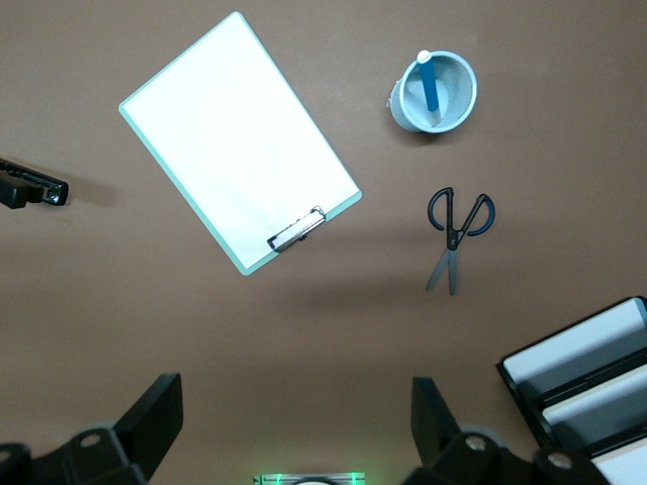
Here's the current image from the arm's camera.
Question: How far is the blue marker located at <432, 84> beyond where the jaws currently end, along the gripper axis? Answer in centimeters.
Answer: 33.2

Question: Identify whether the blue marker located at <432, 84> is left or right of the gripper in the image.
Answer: right

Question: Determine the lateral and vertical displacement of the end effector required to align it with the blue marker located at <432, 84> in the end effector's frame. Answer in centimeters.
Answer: right 14.2, then up 21.6

